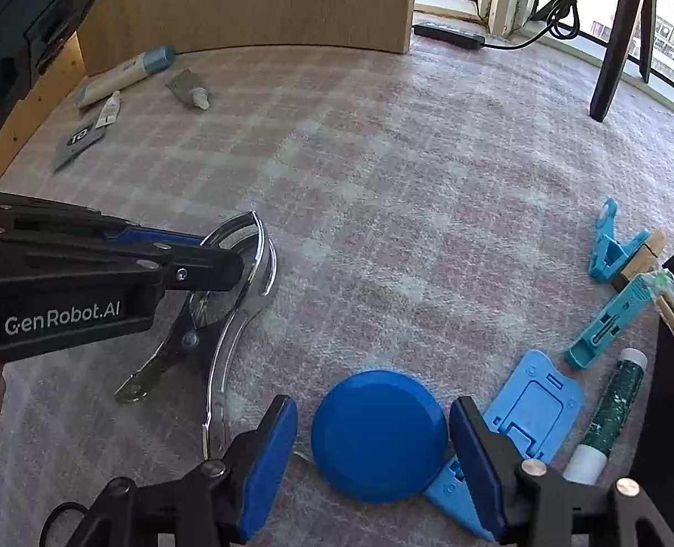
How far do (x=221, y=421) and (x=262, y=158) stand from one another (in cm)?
14.7

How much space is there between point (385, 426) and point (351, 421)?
0.037 ft

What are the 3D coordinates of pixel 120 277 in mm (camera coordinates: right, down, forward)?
(-53, -1, 72)

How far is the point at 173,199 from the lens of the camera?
191 millimetres

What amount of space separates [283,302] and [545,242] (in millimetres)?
131

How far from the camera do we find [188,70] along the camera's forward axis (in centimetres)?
28.3

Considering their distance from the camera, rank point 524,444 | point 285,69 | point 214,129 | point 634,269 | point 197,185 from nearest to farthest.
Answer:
point 524,444, point 634,269, point 197,185, point 214,129, point 285,69

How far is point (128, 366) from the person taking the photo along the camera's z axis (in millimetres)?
145

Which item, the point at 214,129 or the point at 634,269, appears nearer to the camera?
the point at 634,269

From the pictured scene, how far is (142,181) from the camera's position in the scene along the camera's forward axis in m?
0.207

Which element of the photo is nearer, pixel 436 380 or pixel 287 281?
pixel 436 380

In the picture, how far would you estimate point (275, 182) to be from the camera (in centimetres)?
18.3

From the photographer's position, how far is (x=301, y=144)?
197mm

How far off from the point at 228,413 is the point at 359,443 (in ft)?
0.196

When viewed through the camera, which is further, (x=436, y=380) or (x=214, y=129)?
(x=214, y=129)

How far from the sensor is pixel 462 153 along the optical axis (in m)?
0.179

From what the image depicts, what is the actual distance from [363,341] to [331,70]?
22.0cm

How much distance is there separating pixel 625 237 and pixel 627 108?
18.7cm

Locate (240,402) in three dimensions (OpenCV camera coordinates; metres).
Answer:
(-0.041, 0.052, 0.130)

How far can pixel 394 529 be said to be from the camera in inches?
3.91

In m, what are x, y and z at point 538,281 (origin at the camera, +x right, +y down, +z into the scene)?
(0.093, 0.002, 0.138)

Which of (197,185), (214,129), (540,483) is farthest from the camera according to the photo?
(214,129)

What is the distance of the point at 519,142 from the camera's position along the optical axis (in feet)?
0.598
